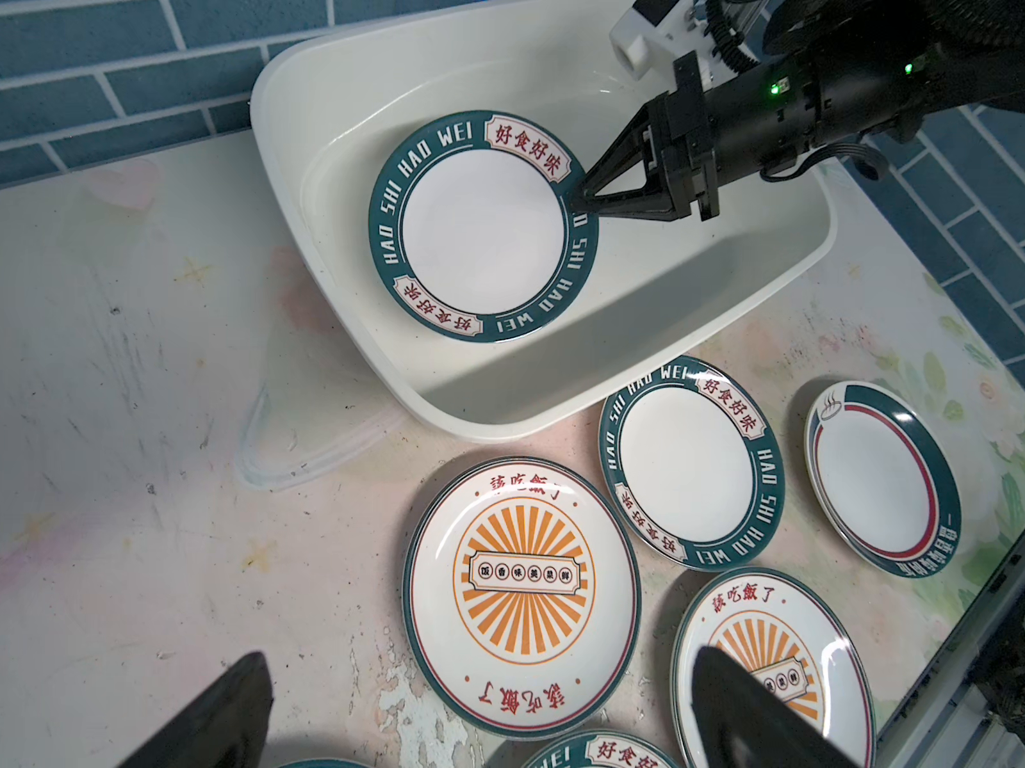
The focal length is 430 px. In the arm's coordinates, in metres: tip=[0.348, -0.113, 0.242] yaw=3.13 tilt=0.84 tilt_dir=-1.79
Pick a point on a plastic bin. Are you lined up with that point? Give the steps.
Plastic bin: at (308, 106)
Going straight down, the gripper lands at: (413, 600)
Error right in the image: about -0.102 m
Error up in the image: about 0.338 m
Image right, in the arm's axes = (cos(yaw), sin(yaw)) = (cos(3.13), sin(3.13)) = (-1.000, 0.012)
Image up, in the arm's axes = (-sin(yaw), cos(yaw)) = (-0.012, -1.000)
Move = error right * image right + error up * image up = -0.102 * (-1.000, 0.012) + 0.338 * (-0.012, -1.000) = (0.098, -0.339) m
Target = tip + move = (0.348, -0.113) + (0.098, -0.339) = (0.446, -0.452) m
Distance to move = sqrt(0.098^2 + (-0.339)^2) = 0.353 m
Lined up (within 0.02 m)? 0.353 >= 0.02, so no
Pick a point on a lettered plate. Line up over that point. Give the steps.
Lettered plate: at (482, 226)
Going straight down, the gripper lands at: (413, 600)
Error right in the image: about 0.040 m
Error up in the image: about 0.266 m
Image right, in the arm's axes = (cos(yaw), sin(yaw)) = (cos(3.13), sin(3.13)) = (-1.000, 0.012)
Image up, in the arm's axes = (-sin(yaw), cos(yaw)) = (-0.012, -1.000)
Move = error right * image right + error up * image up = 0.040 * (-1.000, 0.012) + 0.266 * (-0.012, -1.000) = (-0.043, -0.266) m
Target = tip + move = (0.348, -0.113) + (-0.043, -0.266) = (0.305, -0.379) m
Distance to move = sqrt((-0.043)^2 + (-0.266)^2) = 0.269 m
Lined up already (within 0.02 m)? 0.269 >= 0.02, so no
